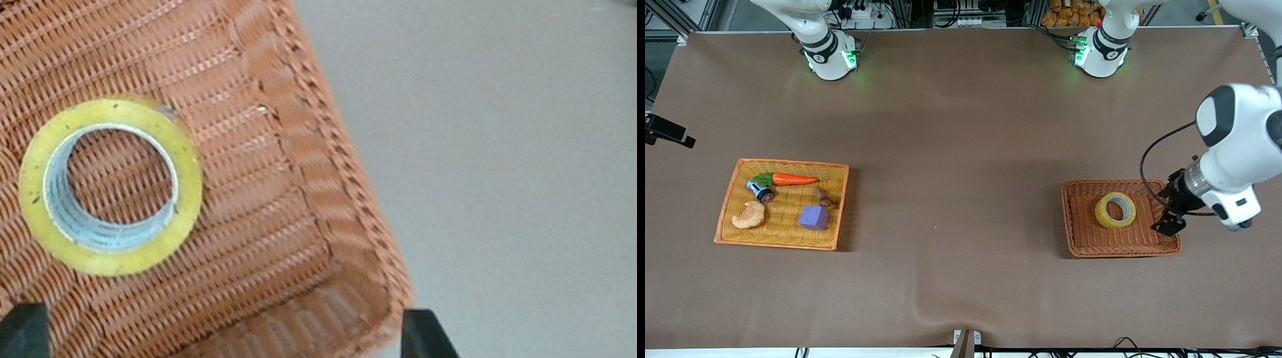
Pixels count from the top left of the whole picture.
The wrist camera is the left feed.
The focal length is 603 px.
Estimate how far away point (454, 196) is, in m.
0.450
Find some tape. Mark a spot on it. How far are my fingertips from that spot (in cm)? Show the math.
Where the fingertips would meet: at (226, 341), depth: about 16.4 cm
Tape: at (41, 183), depth: about 37.1 cm
Forward = object depth - fingertip depth = 37.1 - 16.4 = 20.7 cm
Right of the fingertips: about -12.8 cm
Down from the fingertips: about -1.9 cm
Distance = sqrt(forward^2 + right^2 + down^2) = sqrt(20.7^2 + (-12.8)^2 + (-1.9)^2) = 24.4 cm
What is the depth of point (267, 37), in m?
0.384
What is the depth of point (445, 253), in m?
0.454
